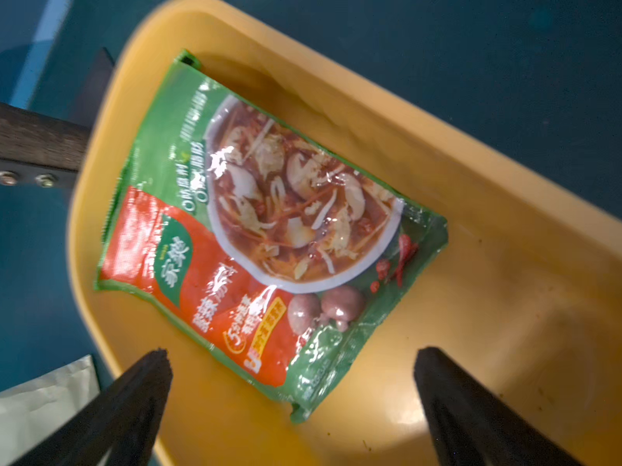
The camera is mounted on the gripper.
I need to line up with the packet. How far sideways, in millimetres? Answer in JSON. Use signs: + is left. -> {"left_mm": 9}
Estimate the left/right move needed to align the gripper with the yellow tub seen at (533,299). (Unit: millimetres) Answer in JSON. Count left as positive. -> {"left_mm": -101}
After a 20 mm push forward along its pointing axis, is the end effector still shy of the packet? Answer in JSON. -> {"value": true}
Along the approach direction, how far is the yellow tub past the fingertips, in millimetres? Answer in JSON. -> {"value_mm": 21}
